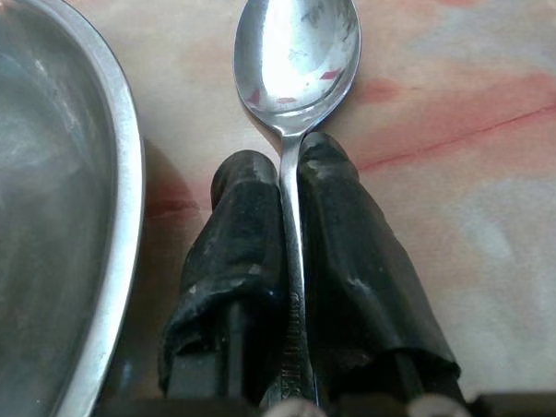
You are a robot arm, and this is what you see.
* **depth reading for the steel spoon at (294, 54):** 117 millimeters
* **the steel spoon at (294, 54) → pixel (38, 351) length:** 107 millimeters
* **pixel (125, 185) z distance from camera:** 66 millimeters
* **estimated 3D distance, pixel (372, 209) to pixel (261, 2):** 90 millimeters
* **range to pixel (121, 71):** 79 millimeters
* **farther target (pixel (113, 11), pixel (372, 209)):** Pixel (113, 11)
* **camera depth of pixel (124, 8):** 149 millimeters
